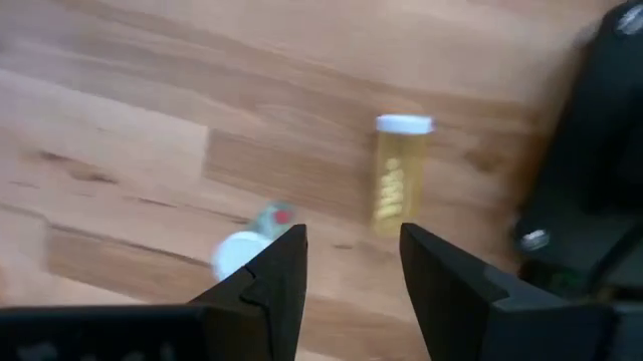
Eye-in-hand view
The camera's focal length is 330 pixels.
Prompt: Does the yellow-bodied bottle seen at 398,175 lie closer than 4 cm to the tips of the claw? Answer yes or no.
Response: No

